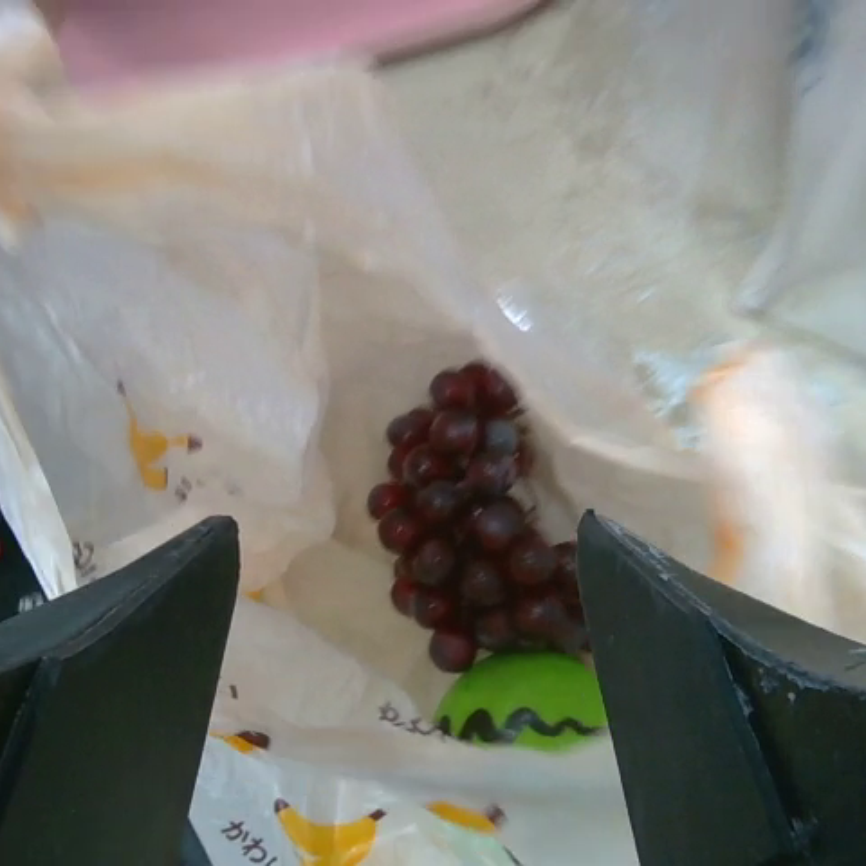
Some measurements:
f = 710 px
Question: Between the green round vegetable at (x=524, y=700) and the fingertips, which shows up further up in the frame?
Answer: The fingertips.

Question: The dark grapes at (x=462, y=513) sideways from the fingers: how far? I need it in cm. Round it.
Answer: 2 cm right.

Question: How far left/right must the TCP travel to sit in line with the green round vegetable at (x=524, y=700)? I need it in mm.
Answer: 43 mm right.

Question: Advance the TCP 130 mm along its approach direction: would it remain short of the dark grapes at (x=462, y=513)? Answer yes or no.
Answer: No.

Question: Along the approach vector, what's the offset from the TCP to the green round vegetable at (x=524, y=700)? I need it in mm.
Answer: Roughly 13 mm.

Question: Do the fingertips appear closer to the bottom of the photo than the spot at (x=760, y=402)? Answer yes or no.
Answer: Yes.

